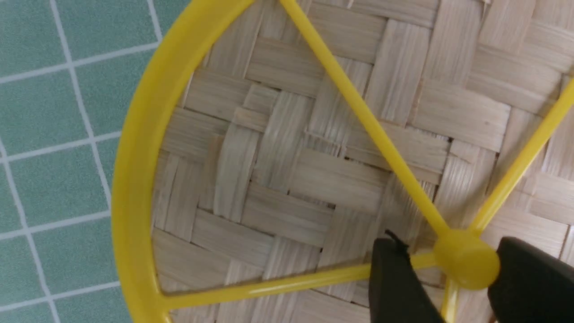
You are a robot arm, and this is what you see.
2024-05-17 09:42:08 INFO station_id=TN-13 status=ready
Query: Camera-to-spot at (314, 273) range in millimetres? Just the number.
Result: 139
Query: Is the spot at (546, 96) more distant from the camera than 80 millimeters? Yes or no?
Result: yes
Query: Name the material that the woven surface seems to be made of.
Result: Bamboo or similar plant strips
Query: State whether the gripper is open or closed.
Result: Partly open, with its fingers around the knob
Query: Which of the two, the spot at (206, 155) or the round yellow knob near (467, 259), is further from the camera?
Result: spot at (206, 155)
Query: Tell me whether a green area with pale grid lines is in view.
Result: Yes, a green area with pale grid lines is in view.
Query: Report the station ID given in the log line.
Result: The station ID is TN-13.
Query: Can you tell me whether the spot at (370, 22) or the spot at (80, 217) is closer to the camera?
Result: spot at (370, 22)
